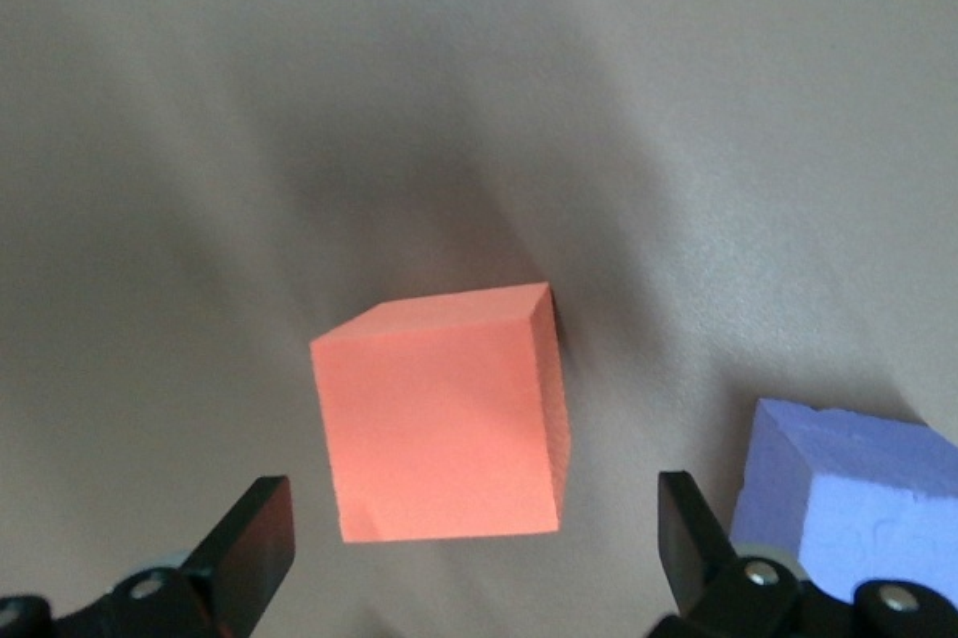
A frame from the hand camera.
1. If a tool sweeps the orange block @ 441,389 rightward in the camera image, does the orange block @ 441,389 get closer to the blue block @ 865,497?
Yes
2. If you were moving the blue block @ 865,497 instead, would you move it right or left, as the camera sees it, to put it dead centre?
Left
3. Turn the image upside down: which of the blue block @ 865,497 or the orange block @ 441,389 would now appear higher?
The blue block
